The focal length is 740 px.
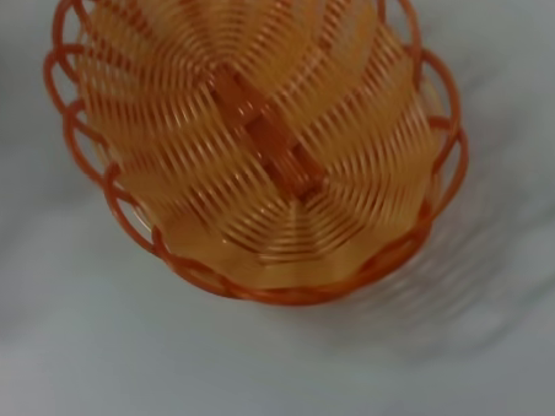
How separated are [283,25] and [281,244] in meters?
0.09

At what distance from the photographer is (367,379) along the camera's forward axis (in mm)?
244

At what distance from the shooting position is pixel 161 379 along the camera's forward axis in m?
0.26

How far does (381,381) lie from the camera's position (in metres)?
0.24

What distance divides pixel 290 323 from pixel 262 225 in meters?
0.04

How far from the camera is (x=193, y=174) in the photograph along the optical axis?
0.28 meters

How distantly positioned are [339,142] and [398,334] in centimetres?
7.4

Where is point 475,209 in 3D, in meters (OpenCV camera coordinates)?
(0.070, 0.000, 0.263)

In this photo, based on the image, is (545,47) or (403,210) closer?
(403,210)

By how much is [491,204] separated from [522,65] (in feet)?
0.20

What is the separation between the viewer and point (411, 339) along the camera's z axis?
0.25 metres

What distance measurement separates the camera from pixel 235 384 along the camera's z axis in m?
0.25

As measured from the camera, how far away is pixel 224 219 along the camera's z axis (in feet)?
0.89

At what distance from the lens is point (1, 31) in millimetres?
354

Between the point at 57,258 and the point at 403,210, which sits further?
the point at 57,258

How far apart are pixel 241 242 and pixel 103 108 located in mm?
74

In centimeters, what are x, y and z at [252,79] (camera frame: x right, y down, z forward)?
(-1.0, -5.1, 29.8)

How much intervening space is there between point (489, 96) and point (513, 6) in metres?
0.04

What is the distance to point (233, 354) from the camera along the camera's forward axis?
0.26 meters

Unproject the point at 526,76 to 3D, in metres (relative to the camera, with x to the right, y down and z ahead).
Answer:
(0.094, -0.049, 0.284)

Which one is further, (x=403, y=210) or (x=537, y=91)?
(x=537, y=91)
